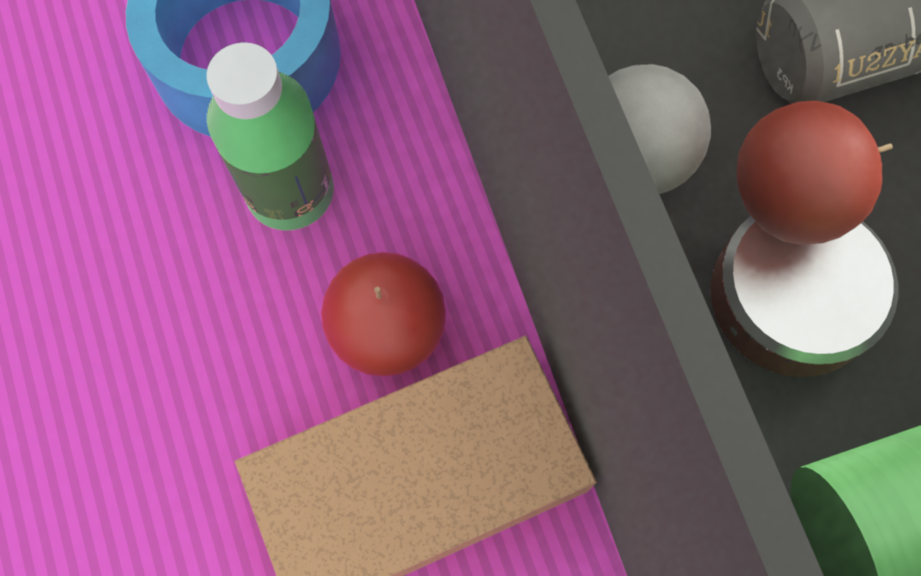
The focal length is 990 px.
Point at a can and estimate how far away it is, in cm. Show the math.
Position in the image: (803, 299)
Edges: (710, 293), (897, 302)
Span in the image = sqrt((897 - 710)**2 + (302 - 293)**2) = 187 px
True span ~ 8.7 cm
Depth = focal length * true span / span in the image = 990 * 8.7 / 187 = 46.1 cm
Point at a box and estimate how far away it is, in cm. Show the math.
Position in the image: (417, 471)
Edges: (264, 541), (563, 413)
Span in the image = sqrt((563 - 264)**2 + (541 - 413)**2) = 325 px
True span ~ 14.7 cm
Depth = focal length * true span / span in the image = 990 * 14.7 / 325 = 44.8 cm
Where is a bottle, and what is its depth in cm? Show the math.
Position in the image: (268, 137)
Edges: (223, 159), (312, 112)
Span in the image = sqrt((312 - 223)**2 + (159 - 112)**2) = 101 px
True span ~ 4.6 cm
Depth = focal length * true span / span in the image = 990 * 4.6 / 101 = 45.1 cm
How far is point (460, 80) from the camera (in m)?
0.502
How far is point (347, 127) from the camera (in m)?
0.549
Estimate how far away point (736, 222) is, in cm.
52.6
